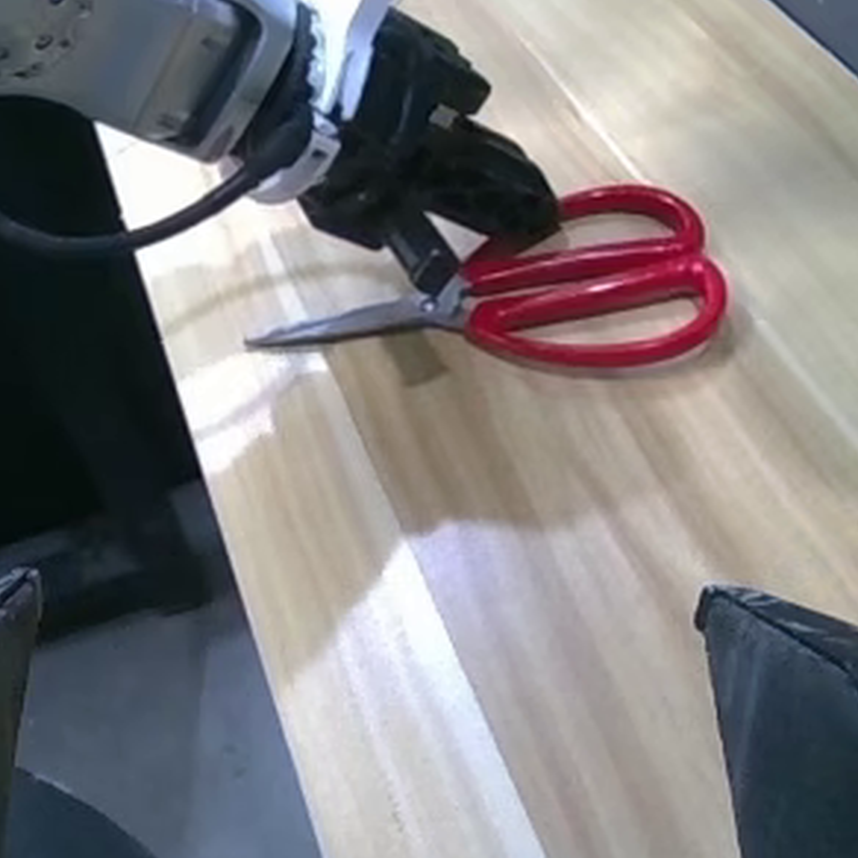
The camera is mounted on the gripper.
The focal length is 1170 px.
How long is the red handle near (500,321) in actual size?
7.8 cm.
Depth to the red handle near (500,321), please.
40.1 cm.
